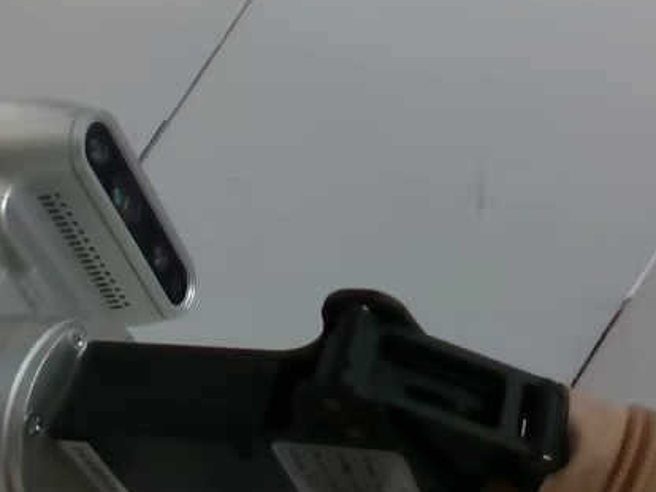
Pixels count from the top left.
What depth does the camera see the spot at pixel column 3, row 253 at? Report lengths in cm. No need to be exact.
31 cm
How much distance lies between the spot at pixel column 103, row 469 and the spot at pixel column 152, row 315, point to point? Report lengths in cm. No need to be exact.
11 cm
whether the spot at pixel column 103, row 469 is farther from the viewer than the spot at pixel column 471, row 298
no
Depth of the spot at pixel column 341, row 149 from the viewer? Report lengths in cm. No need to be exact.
75 cm
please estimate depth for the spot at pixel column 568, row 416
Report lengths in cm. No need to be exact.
20 cm
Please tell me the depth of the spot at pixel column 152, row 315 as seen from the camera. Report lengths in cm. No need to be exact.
36 cm
